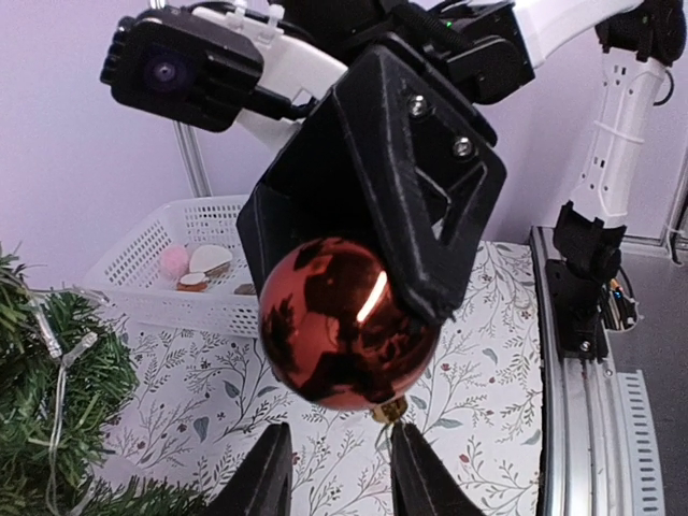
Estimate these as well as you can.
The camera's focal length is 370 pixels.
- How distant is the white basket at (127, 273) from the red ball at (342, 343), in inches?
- 22.5in
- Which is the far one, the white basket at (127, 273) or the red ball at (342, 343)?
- The white basket
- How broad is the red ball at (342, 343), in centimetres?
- 4.4cm
